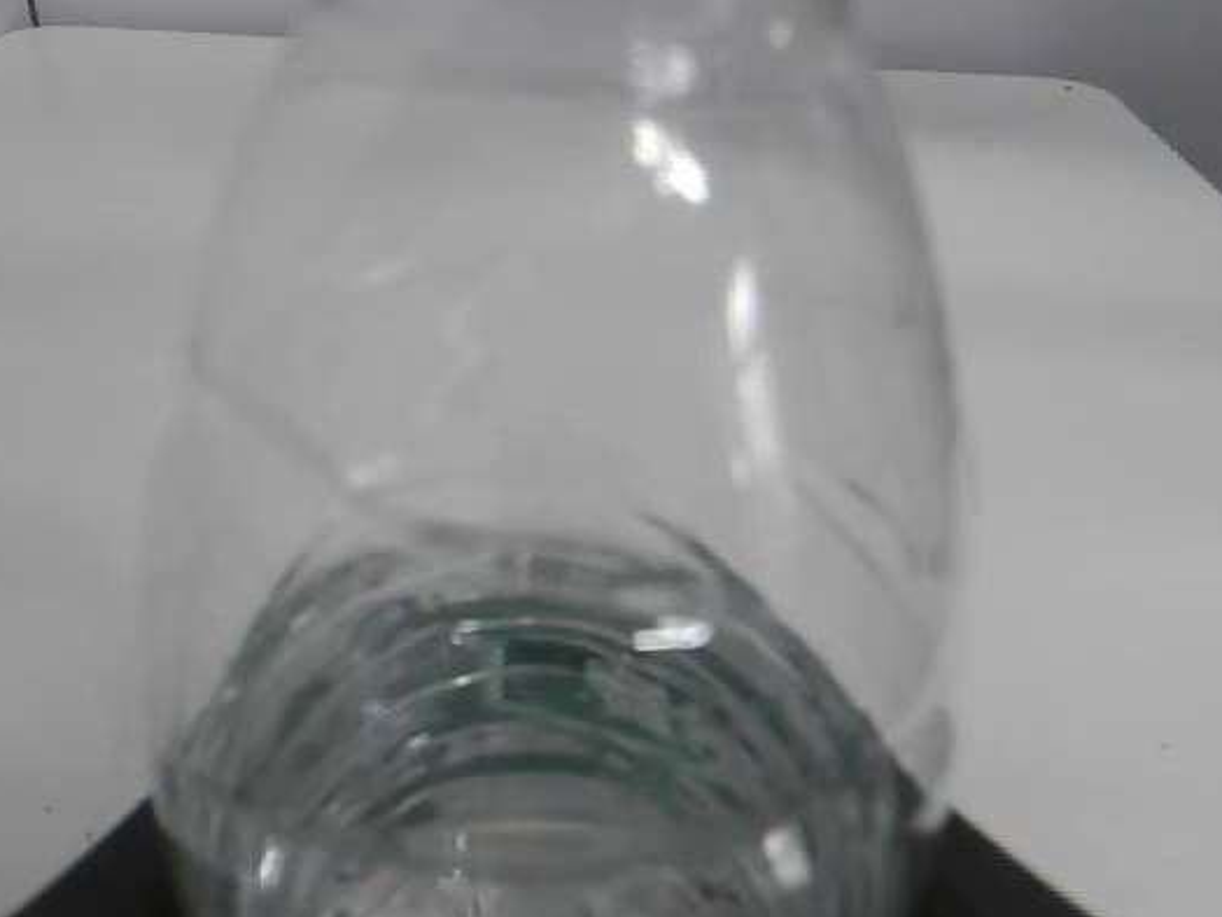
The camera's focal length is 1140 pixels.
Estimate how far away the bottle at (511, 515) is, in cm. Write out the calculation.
Actual size ≈ 20.4 cm
Edge pixels: (152, 515), (954, 515)
Size in the image = 954 − 152 = 802 px
Distance from the camera = focal length × actual size / size in the image = 1140 × 20.4 / 802 = 29.0 cm
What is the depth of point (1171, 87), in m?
0.633
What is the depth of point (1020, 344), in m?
0.371
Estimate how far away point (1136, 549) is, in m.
0.278
